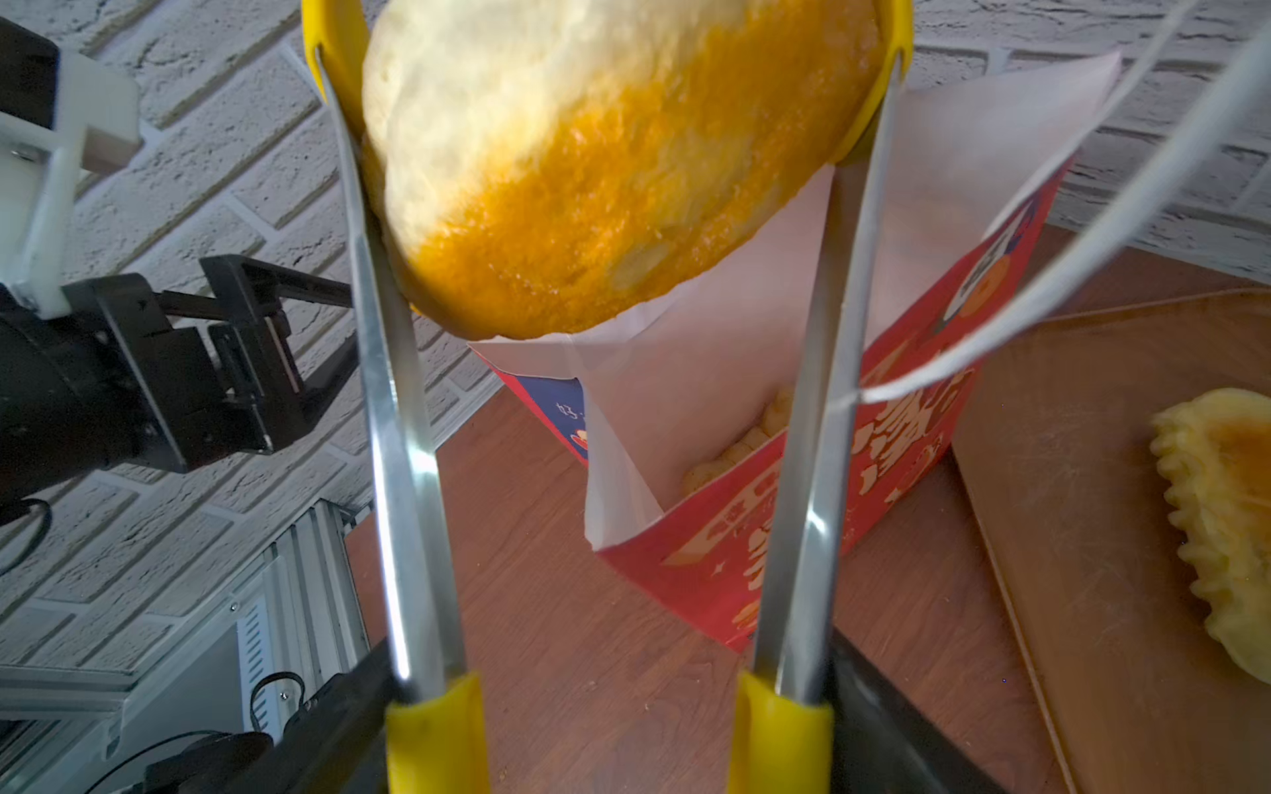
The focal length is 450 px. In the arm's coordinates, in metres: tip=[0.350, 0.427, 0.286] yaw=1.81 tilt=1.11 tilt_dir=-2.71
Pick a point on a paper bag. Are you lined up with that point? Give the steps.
Paper bag: pixel (715, 543)
Where the gripper would land if it went straight down: (753, 702)
Gap right in the picture ≈ 0.016 m, ignoring height (the point only appears left of the landing spot because of the viewpoint)
Gap up in the picture ≈ 0.034 m
Picture right, in the arm's axes = (cos(yaw), sin(yaw)) = (cos(1.81), sin(1.81)) = (-0.237, 0.972)
Picture up, in the arm's axes = (-sin(yaw), cos(yaw)) = (-0.972, -0.237)
Move = gap right × picture right + gap up × picture up = 0.016 × (-0.237, 0.972) + 0.034 × (-0.972, -0.237) = (-0.037, 0.007) m
New position = tip + move = (0.350, 0.427) + (-0.037, 0.007) = (0.313, 0.434) m
Distance to move = √((-0.037)² + 0.007²) = 0.038 m
Lined up (within 0.02 m)? 0.038 ≥ 0.02, so no
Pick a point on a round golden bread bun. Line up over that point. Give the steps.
Round golden bread bun: pixel (605, 165)
Where the gripper would land if it went straight down: (753, 702)
Gap right in the picture ≈ 0.021 m, ignoring height (the point only appears left of the landing spot because of the viewpoint)
Gap up in the picture ≈ 0.055 m
Picture right, in the arm's axes = (cos(yaw), sin(yaw)) = (cos(1.81), sin(1.81)) = (-0.237, 0.972)
Picture up, in the arm's axes = (-sin(yaw), cos(yaw)) = (-0.972, -0.237)
Move = gap right × picture right + gap up × picture up = 0.021 × (-0.237, 0.972) + 0.055 × (-0.972, -0.237) = (-0.058, 0.007) m
New position = tip + move = (0.350, 0.427) + (-0.058, 0.007) = (0.292, 0.434) m
Distance to move = √((-0.058)² + 0.007²) = 0.058 m
Already lined up (within 0.02 m)? 0.058 ≥ 0.02, so no
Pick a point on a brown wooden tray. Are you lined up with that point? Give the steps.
Brown wooden tray: pixel (1066, 481)
Where the gripper would land if it went straight down: (753, 702)
Gap right in the picture ≈ 0.224 m
Gap up in the picture ≈ 0.115 m
Picture right, in the arm's axes = (cos(yaw), sin(yaw)) = (cos(1.81), sin(1.81)) = (-0.237, 0.972)
Picture up, in the arm's axes = (-sin(yaw), cos(yaw)) = (-0.972, -0.237)
Move = gap right × picture right + gap up × picture up = 0.224 × (-0.237, 0.972) + 0.115 × (-0.972, -0.237) = (-0.165, 0.190) m
New position = tip + move = (0.350, 0.427) + (-0.165, 0.190) = (0.185, 0.617) m
Distance to move = √((-0.165)² + 0.190²) = 0.252 m
Lined up (within 0.02 m)? 0.252 ≥ 0.02, so no
